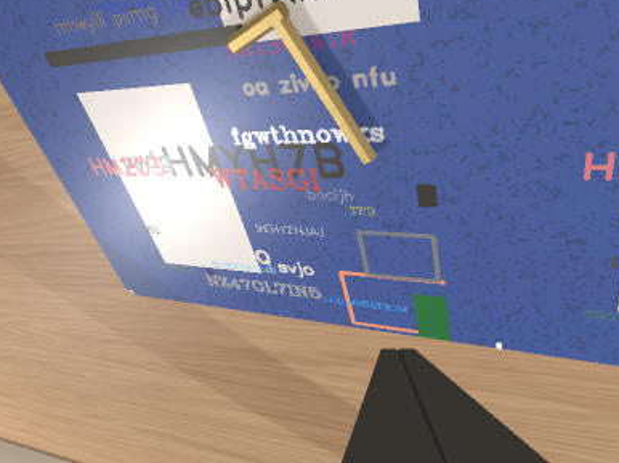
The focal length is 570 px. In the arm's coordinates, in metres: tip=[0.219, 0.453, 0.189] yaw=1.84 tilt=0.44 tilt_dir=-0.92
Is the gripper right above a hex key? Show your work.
Hex key: pixel (308, 68)
Going straight down, the gripper lands at: (509, 34)
Error right in the image: about -0.081 m
Error up in the image: about -0.027 m
Image right, in the arm's axes = (cos(yaw), sin(yaw)) = (cos(1.84), sin(1.84)) = (-0.266, 0.964)
Image up, in the arm's axes = (-sin(yaw), cos(yaw)) = (-0.964, -0.266)
Move = error right * image right + error up * image up = -0.081 * (-0.266, 0.964) + (-0.027) * (-0.964, -0.266) = (0.048, -0.071) m
Goal = tip + move = (0.219, 0.453) + (0.048, -0.071) = (0.267, 0.382) m
Distance to move = sqrt(0.048^2 + (-0.071)^2) = 0.086 m
Lined up (within 0.02 m)? 0.086 >= 0.02, so no
